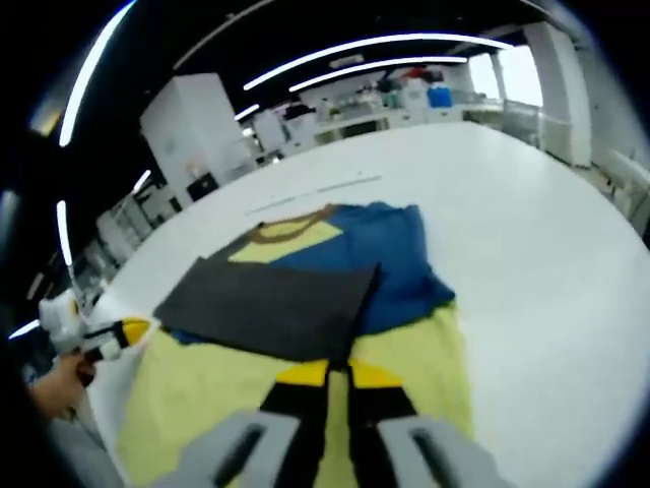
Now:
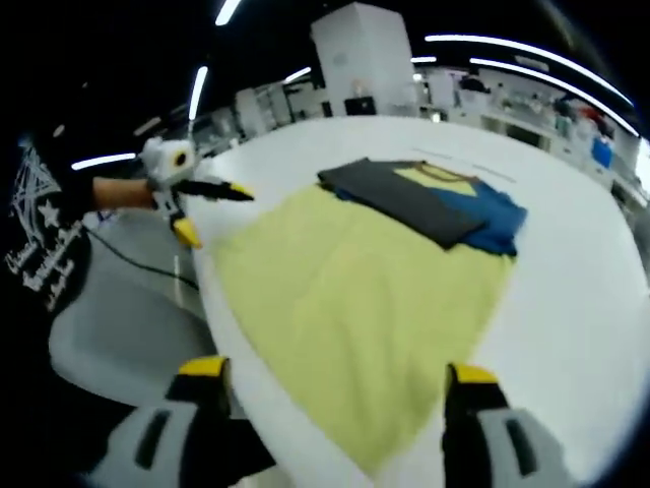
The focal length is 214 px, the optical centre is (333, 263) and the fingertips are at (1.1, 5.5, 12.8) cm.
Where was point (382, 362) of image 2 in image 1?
out of view
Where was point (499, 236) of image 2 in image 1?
[410, 281]
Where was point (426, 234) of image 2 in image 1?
[299, 359]
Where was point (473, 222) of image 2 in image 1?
[360, 278]
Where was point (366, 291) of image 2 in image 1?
out of view
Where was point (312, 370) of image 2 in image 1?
out of view
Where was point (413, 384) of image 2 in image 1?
out of view
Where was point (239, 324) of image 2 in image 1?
out of view
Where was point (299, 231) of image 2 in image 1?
[163, 418]
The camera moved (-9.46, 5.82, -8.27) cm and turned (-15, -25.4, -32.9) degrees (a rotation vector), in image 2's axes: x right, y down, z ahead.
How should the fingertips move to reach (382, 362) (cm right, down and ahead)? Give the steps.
Same point in image 1: out of view, so can't triangulate
Depth ≈ 14.6 cm
Right of the camera ≈ 3.7 cm
Down from the camera ≈ 7.5 cm
From the fingertips = (right, down, depth) - fingertips = (3.7, 7.5, 14.6) - (1.1, 5.5, 12.8) = (2.6, 2.0, 1.8) cm
Between the fingers? no
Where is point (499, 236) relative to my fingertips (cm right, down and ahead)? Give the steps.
Same point in image 1: (410, 281)
Lens distortion: too large to triangulate
Depth ≈ 19.6 cm
Right of the camera ≈ 19.6 cm
Down from the camera ≈ -3.2 cm
From the fingertips = (right, down, depth) - fingertips = (19.6, -3.2, 19.6) - (1.1, 5.5, 12.8) = (18.5, -8.7, 6.8) cm
Between the fingers? no
